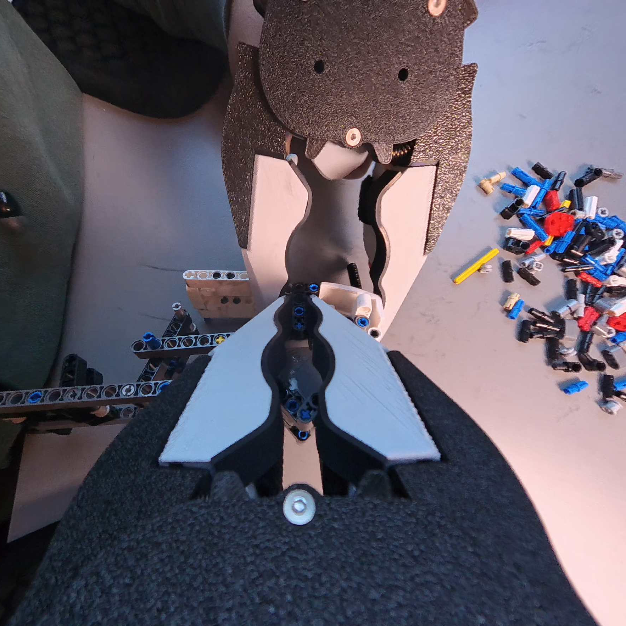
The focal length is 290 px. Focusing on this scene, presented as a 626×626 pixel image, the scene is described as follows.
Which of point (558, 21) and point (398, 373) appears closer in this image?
point (398, 373)

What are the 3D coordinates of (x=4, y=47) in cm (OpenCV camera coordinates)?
(-18.8, -16.1, 17.2)

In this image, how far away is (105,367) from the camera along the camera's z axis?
19.7cm

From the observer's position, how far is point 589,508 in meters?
0.190

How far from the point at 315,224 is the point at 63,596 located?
21.4 cm

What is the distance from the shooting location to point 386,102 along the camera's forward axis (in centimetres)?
11.0

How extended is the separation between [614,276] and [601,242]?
26 mm

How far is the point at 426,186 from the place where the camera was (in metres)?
0.130

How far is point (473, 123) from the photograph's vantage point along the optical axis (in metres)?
0.237

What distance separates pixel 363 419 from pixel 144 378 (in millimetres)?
119

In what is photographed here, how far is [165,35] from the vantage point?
0.726 ft

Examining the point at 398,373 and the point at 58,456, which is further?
the point at 58,456

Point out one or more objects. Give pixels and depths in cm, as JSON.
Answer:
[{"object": "white holed beam block", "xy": [216, 289], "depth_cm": 17.0}]

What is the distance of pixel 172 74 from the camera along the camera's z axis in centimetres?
21.9

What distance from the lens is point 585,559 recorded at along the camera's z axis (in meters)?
0.184

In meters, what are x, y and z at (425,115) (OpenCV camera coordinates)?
(0.042, -0.075, 0.114)

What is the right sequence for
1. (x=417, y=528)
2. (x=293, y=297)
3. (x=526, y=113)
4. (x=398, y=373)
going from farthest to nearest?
(x=526, y=113), (x=293, y=297), (x=398, y=373), (x=417, y=528)
